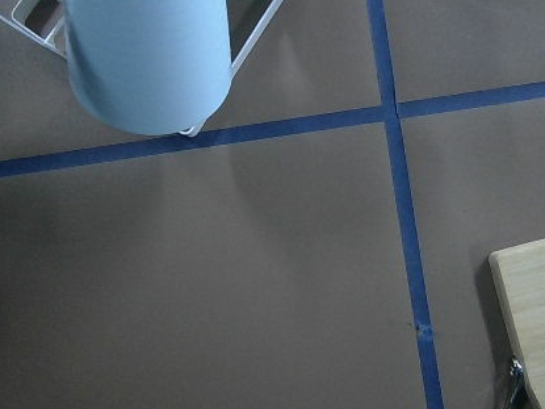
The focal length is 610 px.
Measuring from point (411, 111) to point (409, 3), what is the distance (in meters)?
0.07

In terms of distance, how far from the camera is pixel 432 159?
36.4 centimetres

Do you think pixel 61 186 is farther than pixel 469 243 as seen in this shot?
Yes

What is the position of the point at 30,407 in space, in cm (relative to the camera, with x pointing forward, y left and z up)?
(38.0, 14.3, -12.0)

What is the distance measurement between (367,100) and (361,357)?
0.507 feet

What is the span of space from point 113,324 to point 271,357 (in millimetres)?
96

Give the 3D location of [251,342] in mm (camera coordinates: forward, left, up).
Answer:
(370, 12, -82)

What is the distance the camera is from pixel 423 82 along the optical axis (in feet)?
1.20

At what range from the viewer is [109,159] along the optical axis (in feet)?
1.25

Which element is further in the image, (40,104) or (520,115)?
(40,104)

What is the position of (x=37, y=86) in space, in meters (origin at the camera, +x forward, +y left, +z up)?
(0.387, 0.144, 0.073)

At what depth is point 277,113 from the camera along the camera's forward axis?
37.4cm

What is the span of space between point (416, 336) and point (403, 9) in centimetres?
19.8

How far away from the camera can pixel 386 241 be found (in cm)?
36.5

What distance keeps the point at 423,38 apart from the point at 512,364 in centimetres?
20.2

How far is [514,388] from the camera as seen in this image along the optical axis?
13.79 inches

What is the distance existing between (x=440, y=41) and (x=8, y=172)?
27.6 cm

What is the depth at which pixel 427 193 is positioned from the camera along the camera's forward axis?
0.36 m

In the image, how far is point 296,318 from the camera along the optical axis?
36.8cm

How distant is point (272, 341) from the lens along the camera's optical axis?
36.9 centimetres
